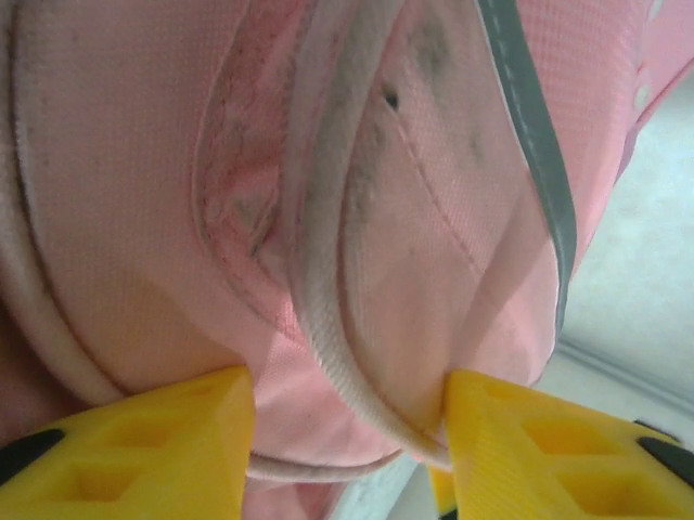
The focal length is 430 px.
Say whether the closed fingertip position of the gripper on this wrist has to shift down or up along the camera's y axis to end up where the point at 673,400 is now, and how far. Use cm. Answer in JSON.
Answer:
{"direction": "down", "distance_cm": 22.6}

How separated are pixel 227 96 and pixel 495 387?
0.07 meters

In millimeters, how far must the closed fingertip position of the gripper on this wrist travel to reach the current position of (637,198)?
596

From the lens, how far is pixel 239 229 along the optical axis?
7.4 centimetres

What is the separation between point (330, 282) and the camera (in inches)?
2.91

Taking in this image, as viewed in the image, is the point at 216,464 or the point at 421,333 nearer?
the point at 216,464

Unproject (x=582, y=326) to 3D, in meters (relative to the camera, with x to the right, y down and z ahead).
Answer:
(0.449, 0.130, 0.798)

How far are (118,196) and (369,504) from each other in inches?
23.44

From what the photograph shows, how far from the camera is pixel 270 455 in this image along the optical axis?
0.11 metres

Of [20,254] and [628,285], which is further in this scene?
[628,285]

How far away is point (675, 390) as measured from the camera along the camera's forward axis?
754 millimetres

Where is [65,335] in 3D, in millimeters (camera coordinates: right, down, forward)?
(-45, 12, 68)

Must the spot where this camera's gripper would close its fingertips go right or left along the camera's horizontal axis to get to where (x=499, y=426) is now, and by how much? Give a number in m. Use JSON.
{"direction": "right", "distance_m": 0.023}

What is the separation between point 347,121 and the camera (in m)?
0.07

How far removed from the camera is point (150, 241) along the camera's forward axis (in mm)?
68

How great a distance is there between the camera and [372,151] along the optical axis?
0.07 meters

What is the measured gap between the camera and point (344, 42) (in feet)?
0.21

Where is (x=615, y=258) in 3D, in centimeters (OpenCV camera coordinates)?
(40.8, 0.1, 63.5)

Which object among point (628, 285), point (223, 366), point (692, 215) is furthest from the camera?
point (628, 285)

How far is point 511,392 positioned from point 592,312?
79.1 cm

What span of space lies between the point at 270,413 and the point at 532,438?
0.06m

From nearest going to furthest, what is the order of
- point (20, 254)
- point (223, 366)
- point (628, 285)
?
point (20, 254) < point (223, 366) < point (628, 285)

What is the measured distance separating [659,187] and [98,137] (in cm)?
62.4

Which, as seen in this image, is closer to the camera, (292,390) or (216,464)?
(216,464)

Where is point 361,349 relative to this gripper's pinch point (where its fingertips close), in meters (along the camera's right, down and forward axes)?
(0.002, -0.012, -0.013)

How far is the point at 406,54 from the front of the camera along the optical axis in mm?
69

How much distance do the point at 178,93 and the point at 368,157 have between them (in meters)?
0.03
